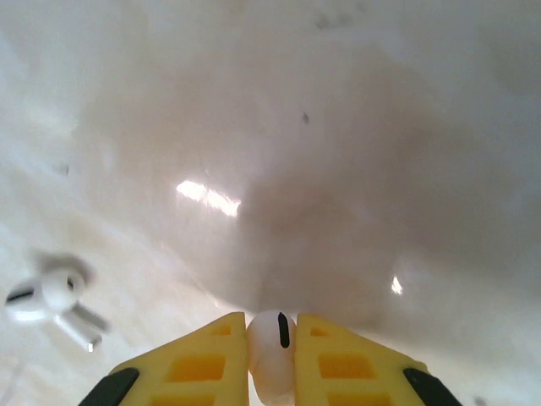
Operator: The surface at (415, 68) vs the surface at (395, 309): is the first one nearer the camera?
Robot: Yep
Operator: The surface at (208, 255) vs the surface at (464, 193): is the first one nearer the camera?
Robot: Nope
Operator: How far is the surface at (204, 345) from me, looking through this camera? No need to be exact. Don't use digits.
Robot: Seventy-three millimetres
